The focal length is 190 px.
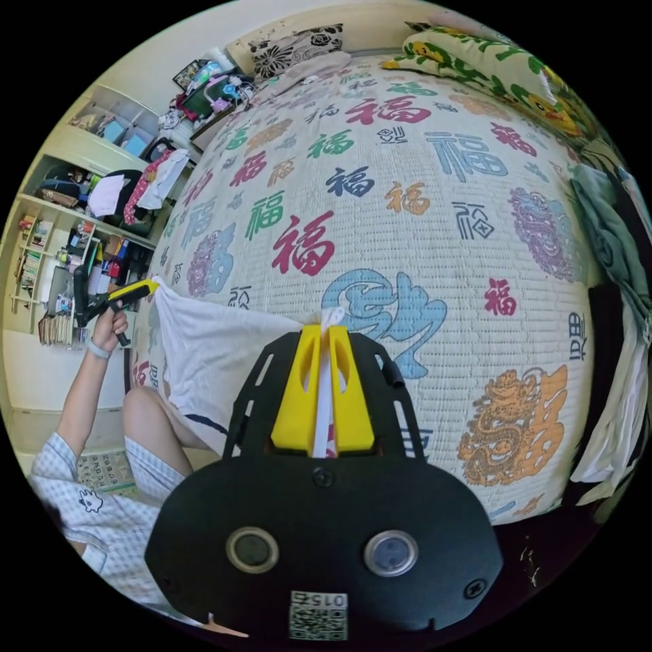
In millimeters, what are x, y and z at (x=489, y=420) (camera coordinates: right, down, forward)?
(168, 92, 141)

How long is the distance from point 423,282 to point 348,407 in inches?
6.54

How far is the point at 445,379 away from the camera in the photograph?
0.165 m

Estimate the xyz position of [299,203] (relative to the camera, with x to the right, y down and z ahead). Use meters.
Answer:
(-0.043, -0.194, 0.252)

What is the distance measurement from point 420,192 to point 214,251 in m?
0.365

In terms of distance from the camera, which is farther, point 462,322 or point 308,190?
point 308,190

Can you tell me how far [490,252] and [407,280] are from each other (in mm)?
106

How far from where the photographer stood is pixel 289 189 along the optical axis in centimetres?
26.3

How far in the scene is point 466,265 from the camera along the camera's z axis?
165 mm

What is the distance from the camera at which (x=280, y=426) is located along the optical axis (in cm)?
6.2

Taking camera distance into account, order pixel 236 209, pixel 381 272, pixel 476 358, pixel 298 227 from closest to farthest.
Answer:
1. pixel 476 358
2. pixel 381 272
3. pixel 298 227
4. pixel 236 209

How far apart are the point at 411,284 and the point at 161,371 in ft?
1.816

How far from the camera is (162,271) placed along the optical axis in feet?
1.389

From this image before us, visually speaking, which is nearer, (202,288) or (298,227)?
(298,227)

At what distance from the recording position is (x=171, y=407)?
1.091 ft

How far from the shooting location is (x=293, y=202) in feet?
0.842

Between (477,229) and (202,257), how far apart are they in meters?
0.467

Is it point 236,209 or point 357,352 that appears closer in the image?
point 357,352

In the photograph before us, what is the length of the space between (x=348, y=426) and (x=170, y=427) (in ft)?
1.789

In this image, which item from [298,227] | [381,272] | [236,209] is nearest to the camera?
[381,272]

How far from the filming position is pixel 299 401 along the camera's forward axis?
0.072 m

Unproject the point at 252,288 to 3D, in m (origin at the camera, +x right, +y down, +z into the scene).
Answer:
(-0.111, -0.063, 0.265)

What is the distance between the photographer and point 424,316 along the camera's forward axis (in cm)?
17.9
